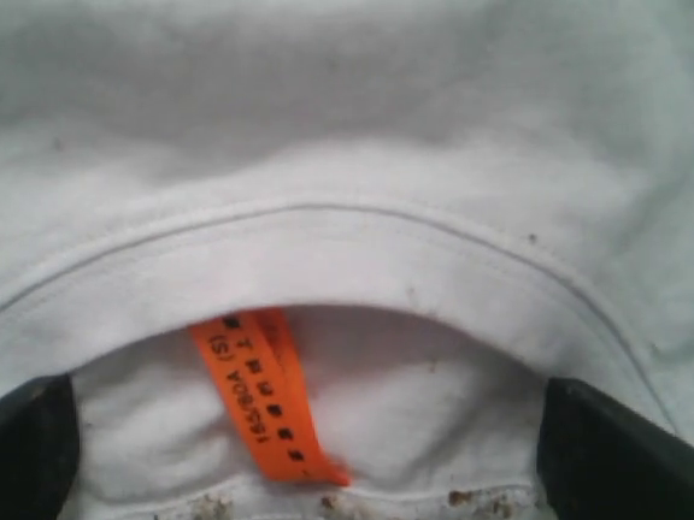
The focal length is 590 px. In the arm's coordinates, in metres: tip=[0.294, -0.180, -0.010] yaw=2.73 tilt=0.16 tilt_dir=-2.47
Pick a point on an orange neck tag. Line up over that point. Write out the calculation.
Orange neck tag: pixel (265, 391)
Spot straight below the gripper: (314, 416)
Offset right in the picture ~ -0.010 m
Offset up in the picture ~ 0.005 m
Picture right, in the arm's axes = (cos(yaw), sin(yaw)) = (cos(2.73), sin(2.73)) = (-0.916, 0.400)
Picture up, in the arm's axes = (-sin(yaw), cos(yaw)) = (-0.400, -0.916)
Move = offset right * picture right + offset up * picture up = -0.010 * (-0.916, 0.400) + 0.005 * (-0.400, -0.916) = (0.007, -0.009) m
Goal = tip + move = (0.294, -0.180) + (0.007, -0.009) = (0.301, -0.189) m
Distance to move = sqrt(0.007**2 + (-0.009)**2) = 0.011 m
Already lined up (within 0.02 m)? 0.011 < 0.02, so yes
